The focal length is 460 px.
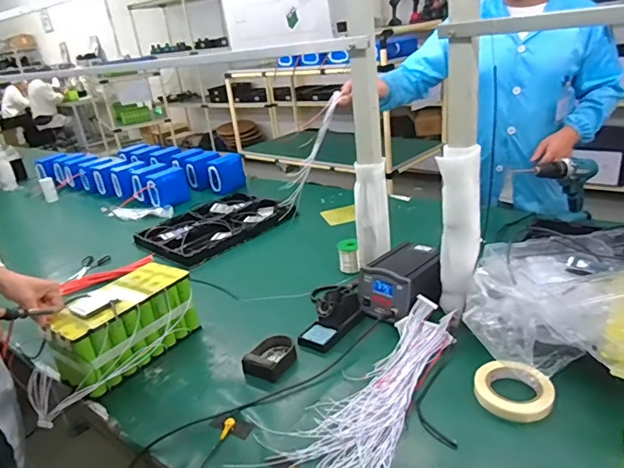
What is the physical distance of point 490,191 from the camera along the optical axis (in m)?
1.411

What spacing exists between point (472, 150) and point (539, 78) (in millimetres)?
618

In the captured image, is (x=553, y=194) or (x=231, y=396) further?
(x=553, y=194)

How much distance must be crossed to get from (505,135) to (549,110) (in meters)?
0.120

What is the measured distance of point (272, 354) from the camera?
2.920 feet

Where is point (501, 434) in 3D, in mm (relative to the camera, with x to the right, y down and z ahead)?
(283, 299, 693)

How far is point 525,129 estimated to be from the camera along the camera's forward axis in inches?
50.43

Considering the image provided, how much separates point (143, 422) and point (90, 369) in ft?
0.469

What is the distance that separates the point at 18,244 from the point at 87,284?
1100 millimetres

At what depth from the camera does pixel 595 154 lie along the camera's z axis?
2.503m

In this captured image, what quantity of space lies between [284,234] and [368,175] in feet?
1.765

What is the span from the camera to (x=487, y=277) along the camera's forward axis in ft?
2.826

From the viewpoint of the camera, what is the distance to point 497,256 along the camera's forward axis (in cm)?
88.2

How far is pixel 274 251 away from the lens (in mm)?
1354

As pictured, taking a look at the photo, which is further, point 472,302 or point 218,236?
point 218,236

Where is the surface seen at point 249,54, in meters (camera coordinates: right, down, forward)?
(-0.143, -0.411, 1.052)

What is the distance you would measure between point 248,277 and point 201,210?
1.610ft

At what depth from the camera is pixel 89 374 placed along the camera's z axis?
2.694 feet

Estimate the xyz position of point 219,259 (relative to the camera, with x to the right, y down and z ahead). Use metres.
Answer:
(-0.261, 0.071, 1.301)

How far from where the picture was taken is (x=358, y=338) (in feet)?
3.004

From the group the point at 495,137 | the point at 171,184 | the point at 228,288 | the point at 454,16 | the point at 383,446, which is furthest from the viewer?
the point at 171,184

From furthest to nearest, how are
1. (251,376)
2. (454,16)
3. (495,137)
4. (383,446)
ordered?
(495,137), (251,376), (454,16), (383,446)

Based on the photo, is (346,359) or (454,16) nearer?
(454,16)
